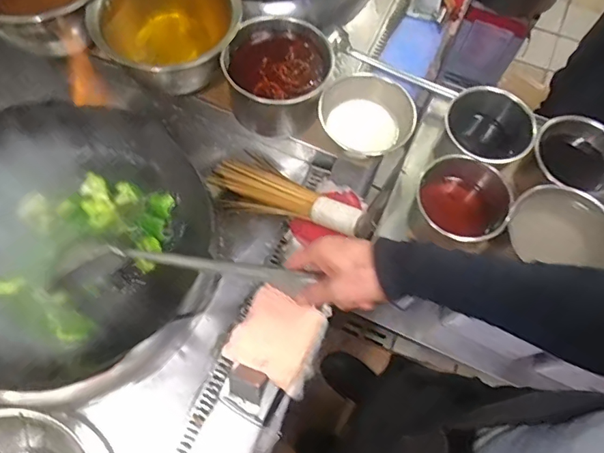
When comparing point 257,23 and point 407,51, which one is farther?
point 407,51

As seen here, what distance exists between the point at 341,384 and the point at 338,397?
0.131 ft

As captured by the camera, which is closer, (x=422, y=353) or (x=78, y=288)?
(x=78, y=288)

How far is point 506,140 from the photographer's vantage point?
0.942 m

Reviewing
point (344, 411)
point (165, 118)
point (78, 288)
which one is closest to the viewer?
point (78, 288)

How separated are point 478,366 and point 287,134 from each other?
83.9cm

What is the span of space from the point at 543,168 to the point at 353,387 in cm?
89.1

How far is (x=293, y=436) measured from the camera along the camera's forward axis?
55.46 inches

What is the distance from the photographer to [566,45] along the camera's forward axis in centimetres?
203.7

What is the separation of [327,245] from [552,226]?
516 millimetres

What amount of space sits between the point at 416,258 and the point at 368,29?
796 mm

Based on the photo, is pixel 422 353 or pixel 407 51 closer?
pixel 407 51

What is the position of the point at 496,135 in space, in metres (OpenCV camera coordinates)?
(0.376, -0.176, 0.945)

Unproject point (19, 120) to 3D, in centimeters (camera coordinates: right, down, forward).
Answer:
(-44.4, -16.7, 72.8)

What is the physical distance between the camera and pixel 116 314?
0.717m

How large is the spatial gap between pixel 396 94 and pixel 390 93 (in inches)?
0.49

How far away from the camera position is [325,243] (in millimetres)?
534

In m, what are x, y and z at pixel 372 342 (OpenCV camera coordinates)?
(0.224, 0.368, 1.522)

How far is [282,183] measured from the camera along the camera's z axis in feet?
2.749

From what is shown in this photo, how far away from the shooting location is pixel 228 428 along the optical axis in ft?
2.495

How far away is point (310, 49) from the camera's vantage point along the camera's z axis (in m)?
0.873

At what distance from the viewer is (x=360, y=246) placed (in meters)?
0.515

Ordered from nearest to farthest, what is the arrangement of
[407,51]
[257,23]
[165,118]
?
[257,23], [165,118], [407,51]
